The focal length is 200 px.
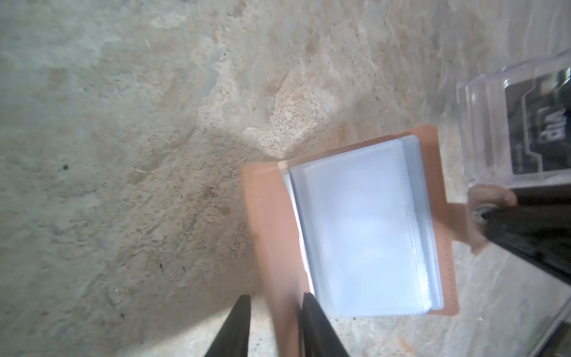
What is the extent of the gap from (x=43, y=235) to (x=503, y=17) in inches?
18.77

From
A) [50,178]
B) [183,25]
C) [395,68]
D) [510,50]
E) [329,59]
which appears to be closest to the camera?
[50,178]

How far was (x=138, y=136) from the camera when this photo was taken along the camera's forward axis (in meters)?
0.097

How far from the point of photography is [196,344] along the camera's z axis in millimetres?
108

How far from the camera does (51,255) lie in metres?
0.084

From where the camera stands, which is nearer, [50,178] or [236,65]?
[50,178]

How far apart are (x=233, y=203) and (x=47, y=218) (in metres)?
0.079

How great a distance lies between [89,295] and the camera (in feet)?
0.294

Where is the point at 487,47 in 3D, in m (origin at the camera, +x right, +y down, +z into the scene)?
(0.253, -0.157, 0.238)

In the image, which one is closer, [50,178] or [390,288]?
[50,178]

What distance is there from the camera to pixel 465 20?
0.218 m

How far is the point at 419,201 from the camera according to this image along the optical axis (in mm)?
110

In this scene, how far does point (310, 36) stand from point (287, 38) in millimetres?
19

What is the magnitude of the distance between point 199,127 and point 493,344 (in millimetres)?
408

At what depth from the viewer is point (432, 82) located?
19.4 cm

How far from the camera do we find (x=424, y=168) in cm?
10.8

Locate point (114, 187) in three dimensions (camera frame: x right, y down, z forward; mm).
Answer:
(-76, 0, 93)

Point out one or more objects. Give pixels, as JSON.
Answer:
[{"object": "clear plastic box", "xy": [481, 123]}]
